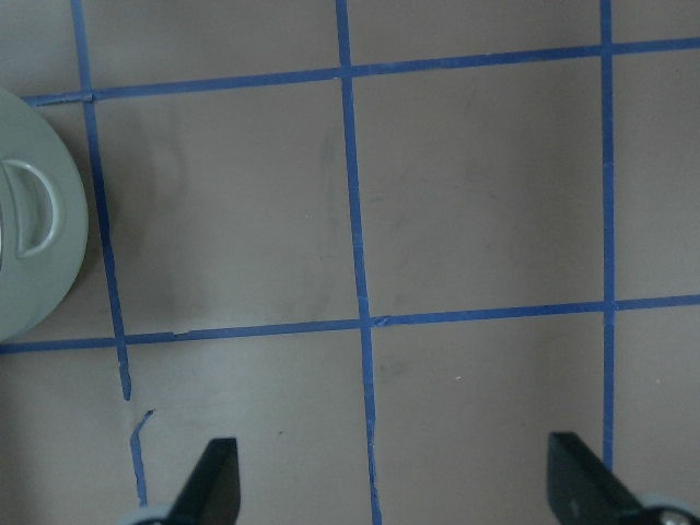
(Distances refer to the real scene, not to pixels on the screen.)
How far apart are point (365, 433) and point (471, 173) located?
27.6cm

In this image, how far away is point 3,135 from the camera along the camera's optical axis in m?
0.370

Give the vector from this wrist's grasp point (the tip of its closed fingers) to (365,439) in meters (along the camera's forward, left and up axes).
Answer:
(0.353, -0.002, -0.119)

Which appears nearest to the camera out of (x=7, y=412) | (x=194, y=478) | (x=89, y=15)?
(x=194, y=478)

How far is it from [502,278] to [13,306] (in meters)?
0.414

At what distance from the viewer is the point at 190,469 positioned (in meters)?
0.523

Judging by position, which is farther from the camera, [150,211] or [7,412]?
[7,412]

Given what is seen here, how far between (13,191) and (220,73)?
20.0 centimetres

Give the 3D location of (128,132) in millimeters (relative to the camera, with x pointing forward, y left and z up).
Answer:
(470, 206, 122)

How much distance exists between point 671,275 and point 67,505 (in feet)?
2.141

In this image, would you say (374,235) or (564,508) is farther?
(374,235)

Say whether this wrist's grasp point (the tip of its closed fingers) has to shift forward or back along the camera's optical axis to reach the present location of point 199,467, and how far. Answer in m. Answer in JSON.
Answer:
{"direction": "back", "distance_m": 0.033}

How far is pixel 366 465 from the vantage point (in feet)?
1.699

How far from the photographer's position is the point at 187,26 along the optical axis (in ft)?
1.490

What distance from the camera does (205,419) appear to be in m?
0.514

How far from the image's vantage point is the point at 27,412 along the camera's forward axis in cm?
51.6

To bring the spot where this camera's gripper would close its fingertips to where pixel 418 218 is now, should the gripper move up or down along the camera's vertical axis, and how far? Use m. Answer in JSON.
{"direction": "up", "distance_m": 0.101}

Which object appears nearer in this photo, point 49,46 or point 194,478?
point 194,478

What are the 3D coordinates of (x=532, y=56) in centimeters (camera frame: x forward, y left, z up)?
(45.1, -16.1, 18.5)

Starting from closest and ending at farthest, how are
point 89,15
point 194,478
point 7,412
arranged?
1. point 194,478
2. point 89,15
3. point 7,412

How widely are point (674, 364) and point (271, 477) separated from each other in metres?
0.416

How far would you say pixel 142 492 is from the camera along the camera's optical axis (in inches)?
20.78

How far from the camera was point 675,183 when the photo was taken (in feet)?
1.529

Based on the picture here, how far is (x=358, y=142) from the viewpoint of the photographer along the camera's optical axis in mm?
466

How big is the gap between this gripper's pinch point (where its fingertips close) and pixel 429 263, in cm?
33.3

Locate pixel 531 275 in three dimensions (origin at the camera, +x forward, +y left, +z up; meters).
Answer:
(0.483, -0.171, -0.010)

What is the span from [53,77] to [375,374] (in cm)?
41.1
